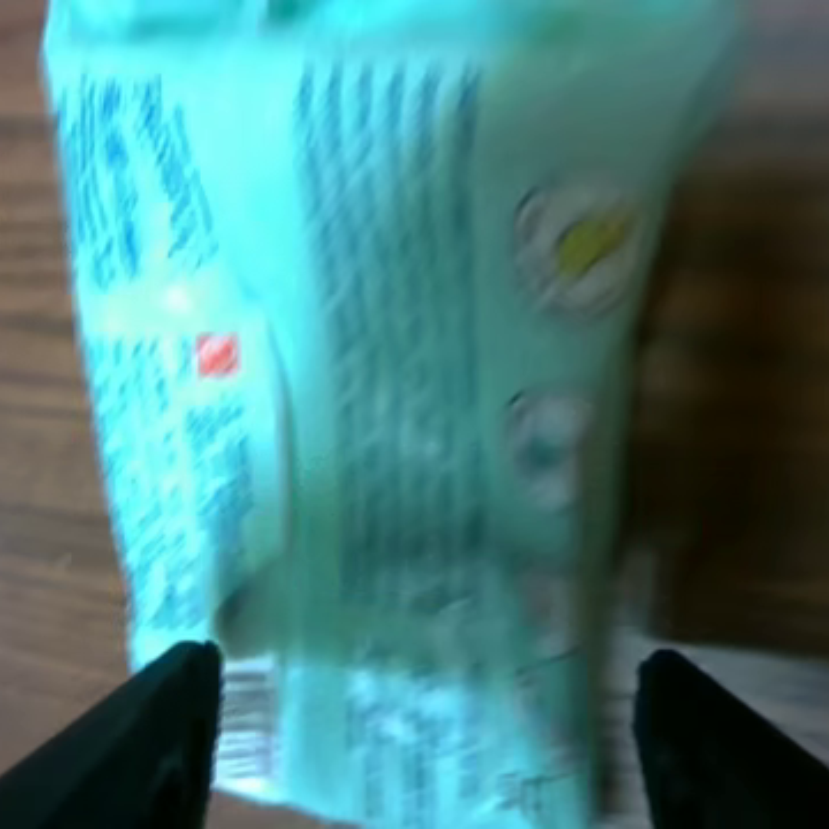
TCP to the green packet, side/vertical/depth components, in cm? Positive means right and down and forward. [-0.6, -6.2, 0.1]
